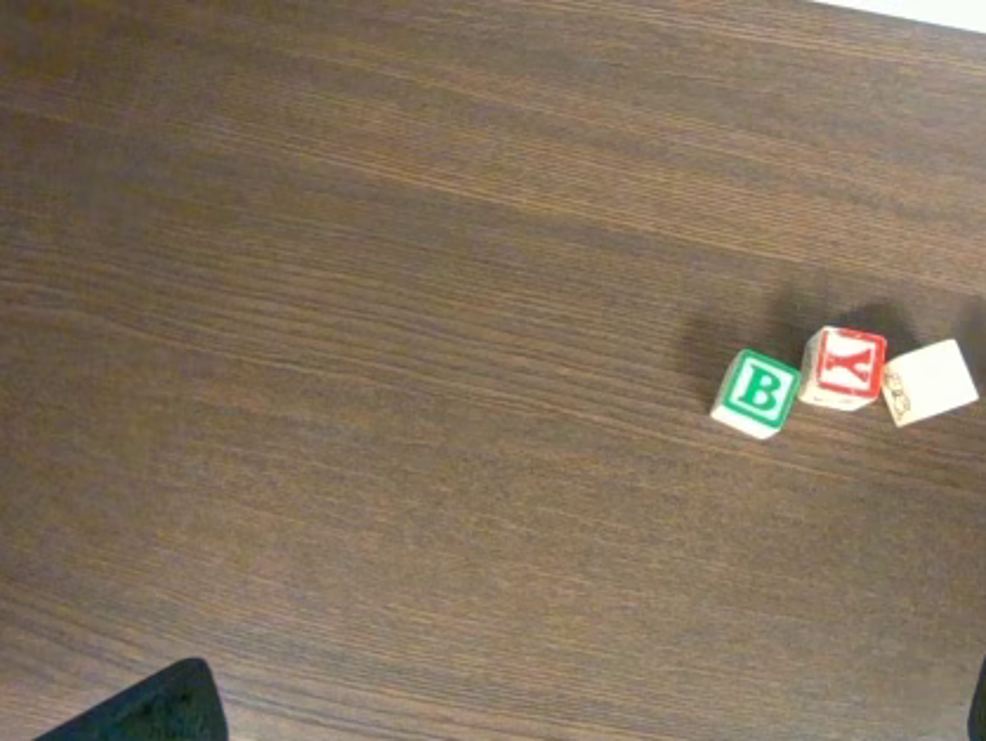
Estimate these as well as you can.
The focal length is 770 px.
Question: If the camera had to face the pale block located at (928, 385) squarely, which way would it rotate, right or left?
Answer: right

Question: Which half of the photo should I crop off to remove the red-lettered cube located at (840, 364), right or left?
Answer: right

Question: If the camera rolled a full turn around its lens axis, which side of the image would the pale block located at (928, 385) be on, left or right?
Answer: right

